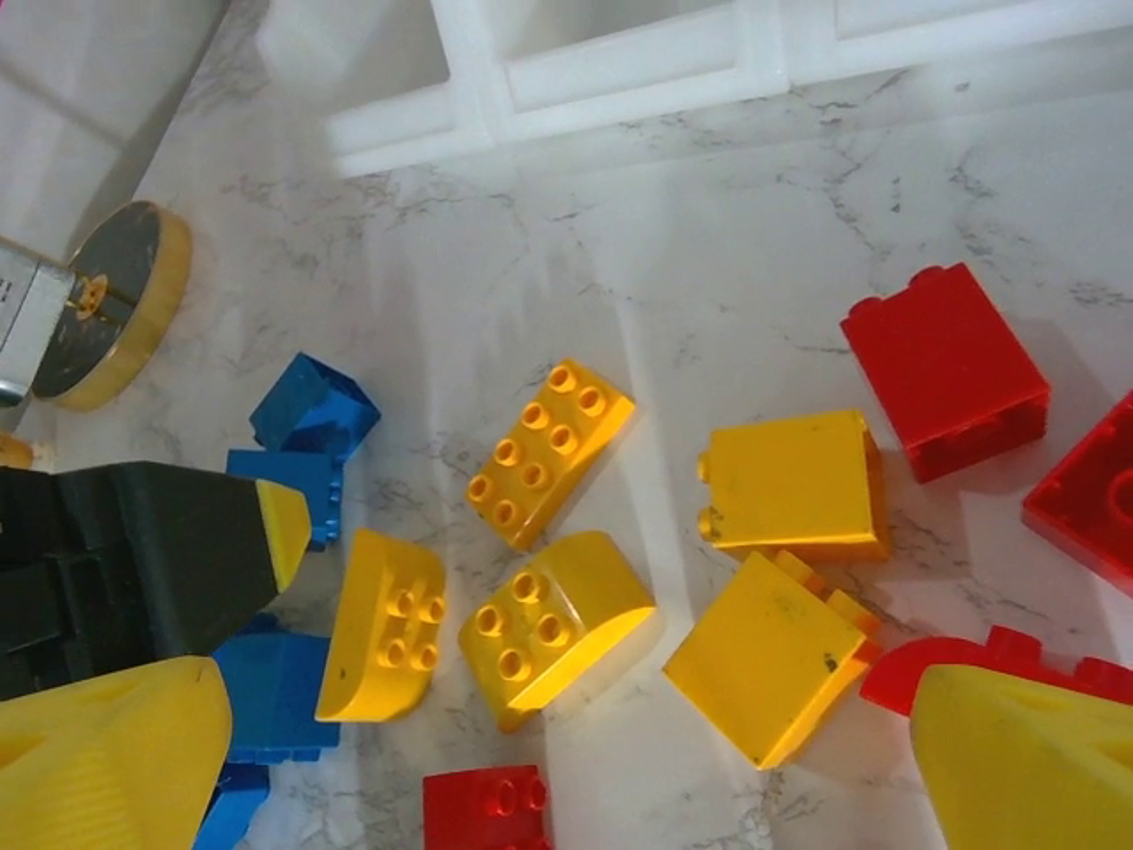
Q: To make the centring error on the red brick @ [944, 369] worse, should the camera be rotated right or left?
(A) right (B) left
A: (B)
Q: If this photo were flipped left to right, would the red brick @ [944, 369] appear to the right or left of the curved yellow brick @ [558, 629]?
(A) left (B) right
A: (A)
Q: Which of the curved yellow brick @ [558, 629] or the red brick @ [944, 369] leaves more empty space between itself and the top of the image?
(A) the curved yellow brick (B) the red brick
A: (A)
